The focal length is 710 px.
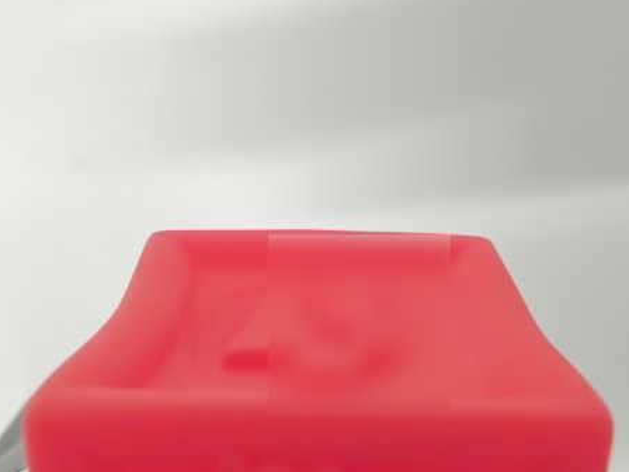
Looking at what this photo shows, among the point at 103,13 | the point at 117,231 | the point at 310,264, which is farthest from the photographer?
the point at 117,231

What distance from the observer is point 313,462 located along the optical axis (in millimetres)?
68

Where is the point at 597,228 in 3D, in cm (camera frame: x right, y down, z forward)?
(10.4, -0.3, 26.0)

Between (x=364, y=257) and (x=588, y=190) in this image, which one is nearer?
(x=364, y=257)

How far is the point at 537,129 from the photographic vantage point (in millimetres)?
250

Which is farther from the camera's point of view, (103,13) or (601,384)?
(601,384)

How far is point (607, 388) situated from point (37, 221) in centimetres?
22.7

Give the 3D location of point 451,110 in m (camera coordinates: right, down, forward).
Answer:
(0.048, -0.044, 0.249)

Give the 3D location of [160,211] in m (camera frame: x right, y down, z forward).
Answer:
(-0.056, -0.009, 0.263)

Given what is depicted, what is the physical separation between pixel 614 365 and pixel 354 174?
12.7cm

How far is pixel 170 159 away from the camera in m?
0.257

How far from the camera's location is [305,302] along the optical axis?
90 millimetres

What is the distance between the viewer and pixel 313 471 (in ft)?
0.225

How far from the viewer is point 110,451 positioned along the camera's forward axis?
6.9 cm

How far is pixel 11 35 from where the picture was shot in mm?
247

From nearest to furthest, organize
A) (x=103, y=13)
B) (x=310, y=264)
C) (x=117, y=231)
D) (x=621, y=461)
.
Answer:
(x=310, y=264) < (x=103, y=13) < (x=117, y=231) < (x=621, y=461)

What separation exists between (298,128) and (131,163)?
0.202 ft

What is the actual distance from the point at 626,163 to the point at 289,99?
0.123m

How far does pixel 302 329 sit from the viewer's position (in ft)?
0.275

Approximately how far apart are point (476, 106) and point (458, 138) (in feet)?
0.042

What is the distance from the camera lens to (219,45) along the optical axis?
24.5cm

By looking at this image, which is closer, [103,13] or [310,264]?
[310,264]

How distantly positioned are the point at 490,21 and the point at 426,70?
27 mm
